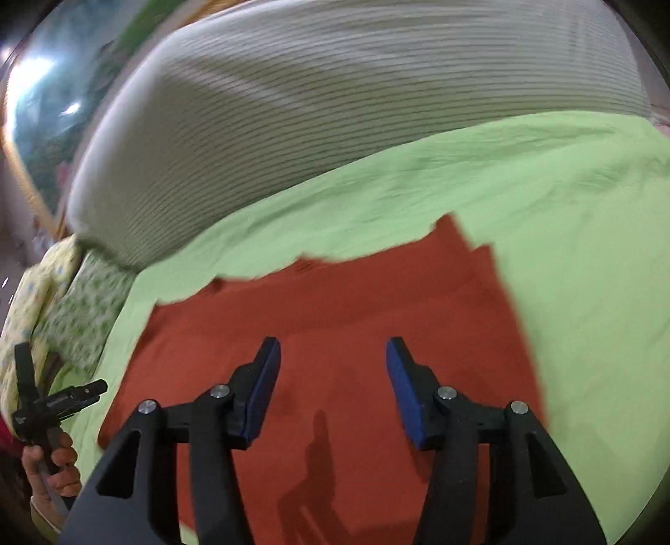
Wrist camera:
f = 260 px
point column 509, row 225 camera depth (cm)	18.2
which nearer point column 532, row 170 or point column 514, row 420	point column 514, row 420
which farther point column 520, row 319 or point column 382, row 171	point column 382, row 171
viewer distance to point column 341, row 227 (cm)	28.2
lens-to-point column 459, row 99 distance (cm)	23.9
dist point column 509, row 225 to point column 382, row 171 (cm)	16.6
